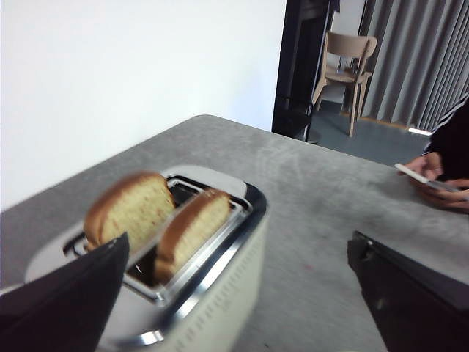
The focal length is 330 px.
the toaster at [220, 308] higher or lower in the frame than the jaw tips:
Lower
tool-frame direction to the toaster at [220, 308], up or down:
Down
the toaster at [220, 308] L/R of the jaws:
Left
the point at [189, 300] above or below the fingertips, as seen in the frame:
Below
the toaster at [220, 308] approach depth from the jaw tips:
0.16 metres
